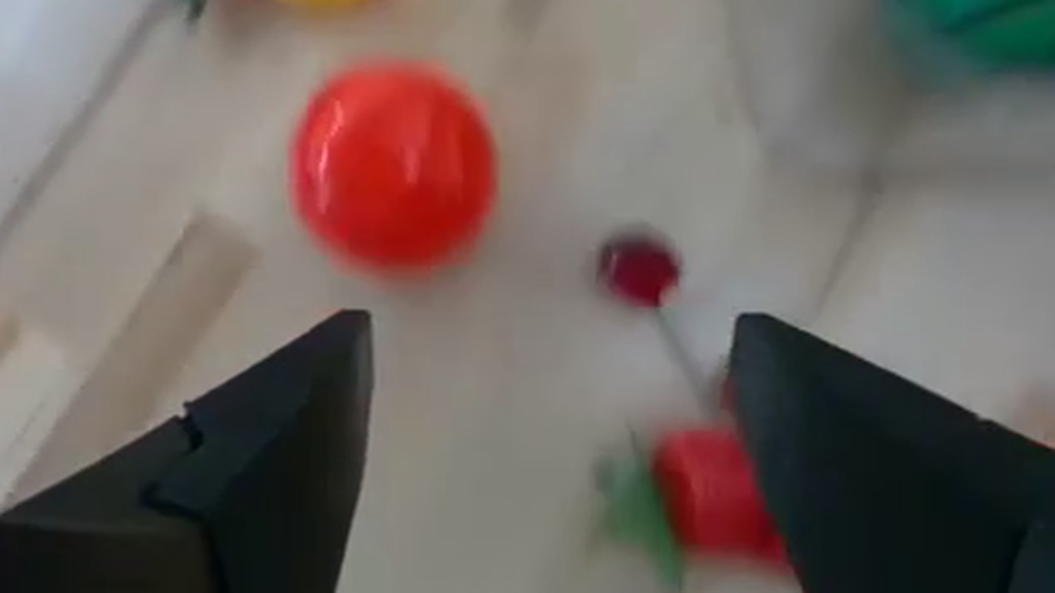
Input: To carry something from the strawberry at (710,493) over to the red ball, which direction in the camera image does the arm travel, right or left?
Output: Left
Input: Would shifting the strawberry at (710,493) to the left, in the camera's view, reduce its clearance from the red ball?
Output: Yes
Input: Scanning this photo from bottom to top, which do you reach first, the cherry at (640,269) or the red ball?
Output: The cherry
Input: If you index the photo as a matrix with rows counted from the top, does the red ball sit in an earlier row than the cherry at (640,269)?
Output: Yes
